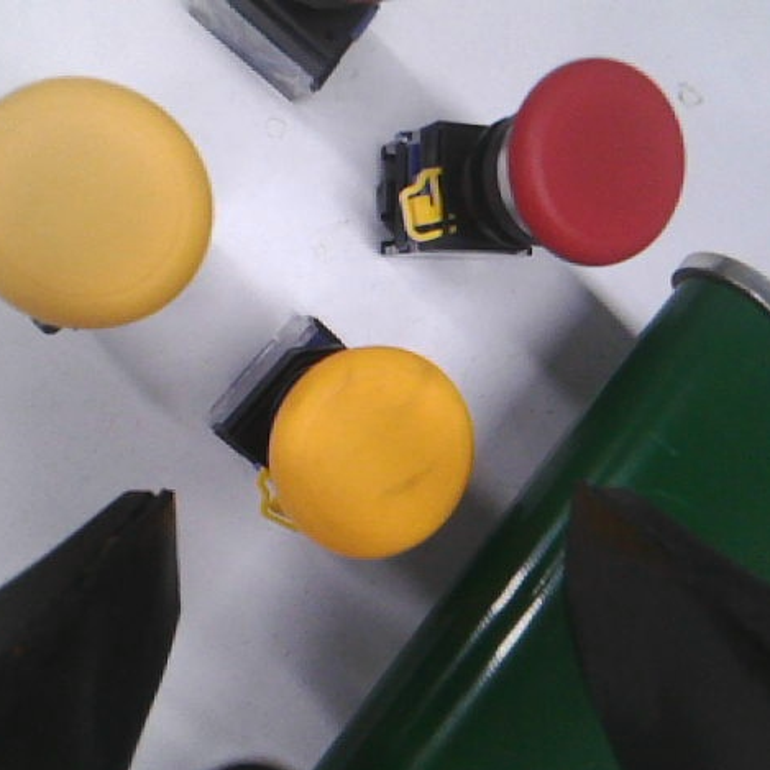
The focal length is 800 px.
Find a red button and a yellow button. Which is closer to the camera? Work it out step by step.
Red button: at (596, 156), depth ≈ 15.1 cm
Yellow button: at (82, 196), depth ≈ 12.4 cm
Comparison: 12.4 < 15.1
Closer to the camera: yellow button
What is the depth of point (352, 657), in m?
0.22
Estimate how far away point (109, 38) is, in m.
0.19
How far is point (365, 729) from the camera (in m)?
0.16
